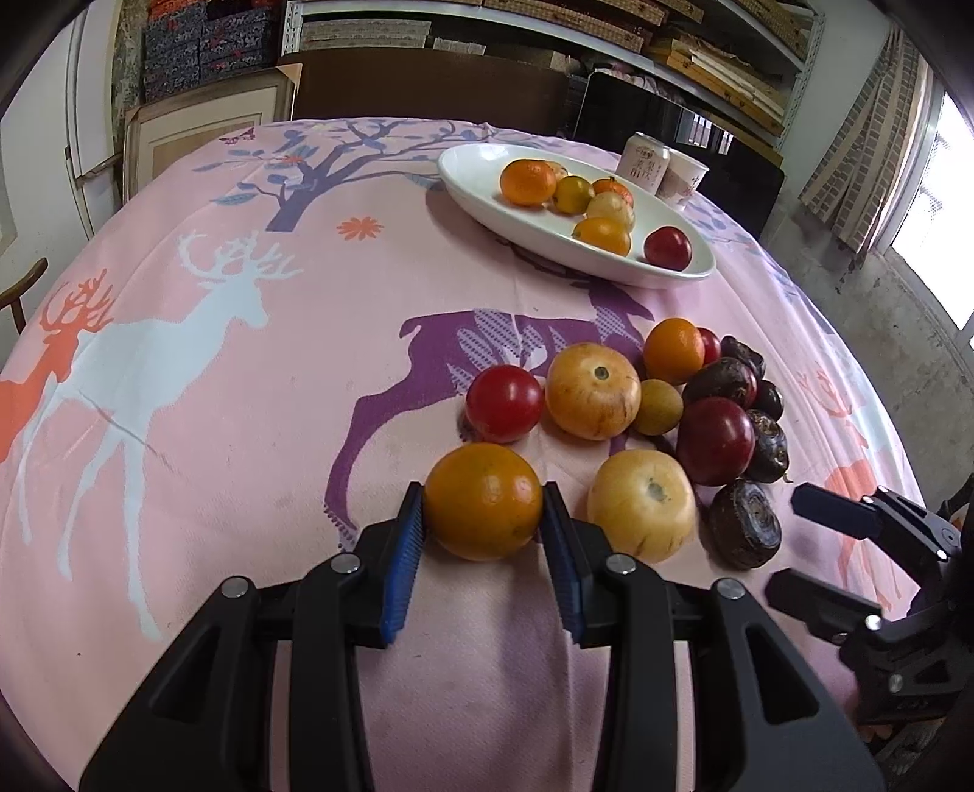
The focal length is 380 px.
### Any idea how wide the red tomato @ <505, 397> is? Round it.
Looks like 3 cm.

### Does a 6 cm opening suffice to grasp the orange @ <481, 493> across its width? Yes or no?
Yes

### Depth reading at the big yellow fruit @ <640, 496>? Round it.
Somewhere near 11 cm.

